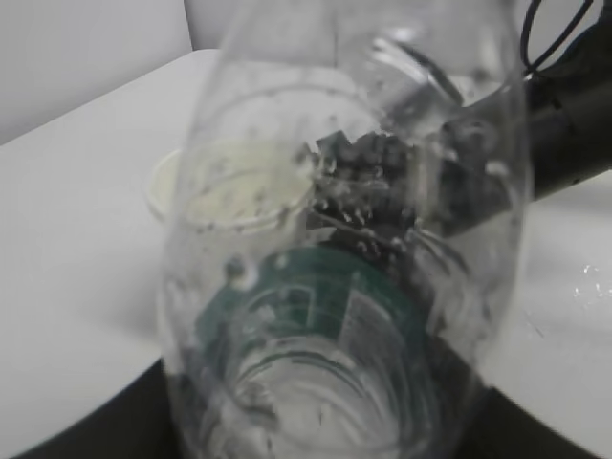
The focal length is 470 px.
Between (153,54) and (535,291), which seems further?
(153,54)

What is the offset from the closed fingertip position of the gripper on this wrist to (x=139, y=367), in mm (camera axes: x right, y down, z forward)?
(-83, 38, 107)

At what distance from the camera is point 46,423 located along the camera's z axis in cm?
20.3

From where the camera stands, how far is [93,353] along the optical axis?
23.6 centimetres

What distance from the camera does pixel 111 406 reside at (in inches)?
3.04

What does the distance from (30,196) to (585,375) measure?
1.257 ft

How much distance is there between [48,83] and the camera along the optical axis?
50.8 centimetres

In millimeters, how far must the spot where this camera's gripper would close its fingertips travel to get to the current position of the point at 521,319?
171

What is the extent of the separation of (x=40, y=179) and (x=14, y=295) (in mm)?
149

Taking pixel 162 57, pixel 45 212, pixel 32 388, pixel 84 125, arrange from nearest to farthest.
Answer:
pixel 32 388
pixel 45 212
pixel 84 125
pixel 162 57

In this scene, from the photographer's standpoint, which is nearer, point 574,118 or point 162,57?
point 574,118

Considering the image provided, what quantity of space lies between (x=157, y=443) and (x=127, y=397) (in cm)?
1.4

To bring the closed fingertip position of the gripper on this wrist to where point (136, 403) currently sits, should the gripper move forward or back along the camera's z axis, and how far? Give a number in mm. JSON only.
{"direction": "back", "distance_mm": 42}

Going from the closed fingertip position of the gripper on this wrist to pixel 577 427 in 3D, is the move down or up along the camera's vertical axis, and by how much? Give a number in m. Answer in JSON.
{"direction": "down", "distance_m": 0.054}

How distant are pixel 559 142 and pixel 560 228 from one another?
105 mm

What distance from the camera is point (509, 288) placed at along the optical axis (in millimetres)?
268

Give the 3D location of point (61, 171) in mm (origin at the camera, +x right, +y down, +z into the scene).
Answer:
(-207, -36, 402)

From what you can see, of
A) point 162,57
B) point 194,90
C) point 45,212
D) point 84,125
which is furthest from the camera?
point 162,57

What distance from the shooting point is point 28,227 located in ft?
1.087

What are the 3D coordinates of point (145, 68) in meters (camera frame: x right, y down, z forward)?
(-0.217, -0.197, 0.641)

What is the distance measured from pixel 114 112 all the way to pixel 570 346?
479mm

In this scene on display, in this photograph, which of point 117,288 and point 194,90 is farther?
point 194,90

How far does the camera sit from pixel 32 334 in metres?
0.247

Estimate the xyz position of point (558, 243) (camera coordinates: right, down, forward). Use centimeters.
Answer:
(16.2, 1.9, 30.3)

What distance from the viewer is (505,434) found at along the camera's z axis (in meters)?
0.072

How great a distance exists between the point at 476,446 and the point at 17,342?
24.5 cm

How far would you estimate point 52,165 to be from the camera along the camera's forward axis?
41.1cm
